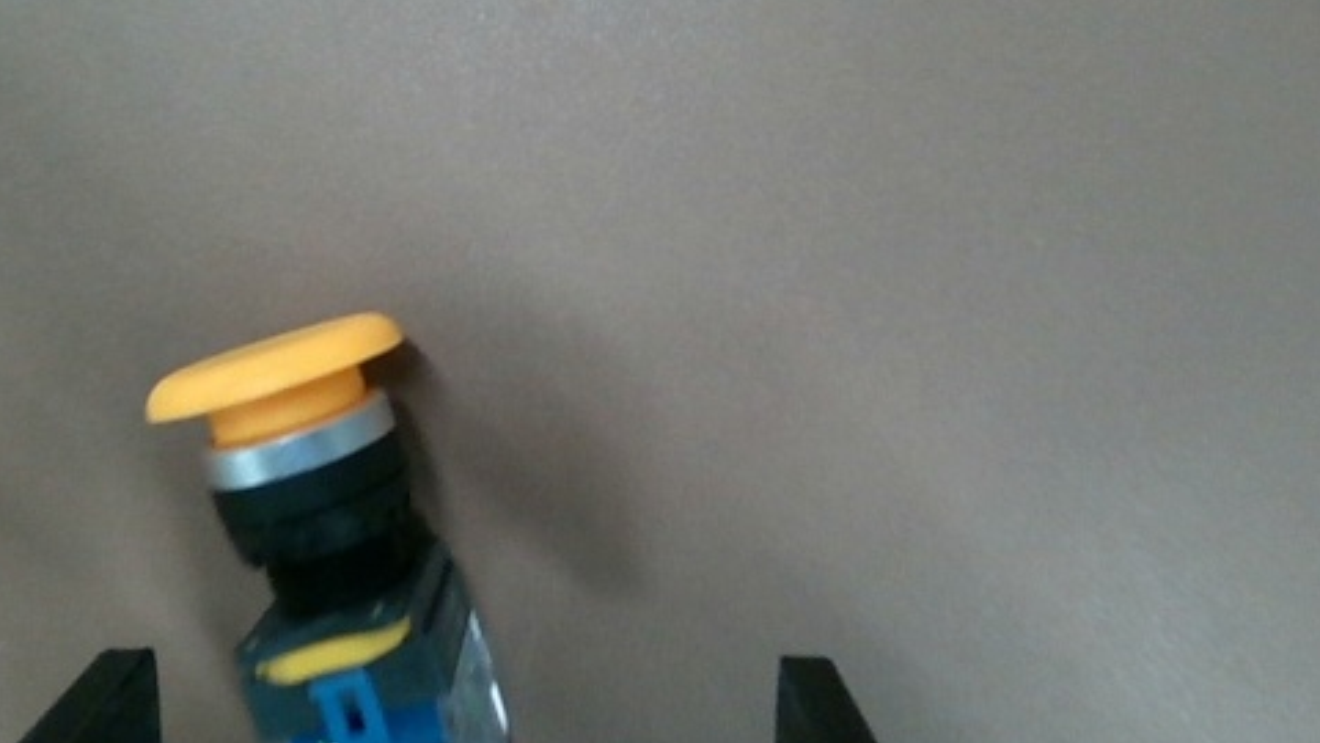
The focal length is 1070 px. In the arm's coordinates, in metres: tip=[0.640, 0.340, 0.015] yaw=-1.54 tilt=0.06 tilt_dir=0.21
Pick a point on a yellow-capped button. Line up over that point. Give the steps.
Yellow-capped button: pixel (336, 593)
Spot straight below the gripper: (478, 680)
Error right in the image ≈ -0.019 m
Error up in the image ≈ 0.017 m
Image right, in the arm's axes = (cos(yaw), sin(yaw)) = (cos(-1.54), sin(-1.54)) = (0.031, -1.000)
Image up, in the arm's axes = (-sin(yaw), cos(yaw)) = (1.000, 0.031)
Move = error right × image right + error up × image up = -0.019 × (0.031, -1.000) + 0.017 × (1.000, 0.031) = (0.016, 0.020) m
Goal = tip + move = (0.640, 0.340) + (0.016, 0.020) = (0.656, 0.360) m
Length of the move = √(0.016² + 0.020²) = 0.026 m
Lined up before the move (within 0.02 m)? 0.026 ≥ 0.02, so no
